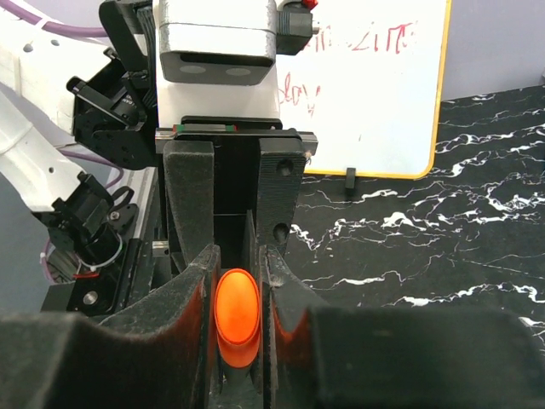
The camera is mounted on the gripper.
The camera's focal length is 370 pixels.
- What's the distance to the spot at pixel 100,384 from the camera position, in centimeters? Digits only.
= 3.7
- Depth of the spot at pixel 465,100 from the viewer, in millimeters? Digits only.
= 680
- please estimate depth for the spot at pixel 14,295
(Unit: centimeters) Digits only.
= 53.1
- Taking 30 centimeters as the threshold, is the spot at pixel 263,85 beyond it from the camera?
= no
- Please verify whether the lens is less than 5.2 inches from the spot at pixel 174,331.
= yes
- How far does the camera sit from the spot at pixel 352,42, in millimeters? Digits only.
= 524
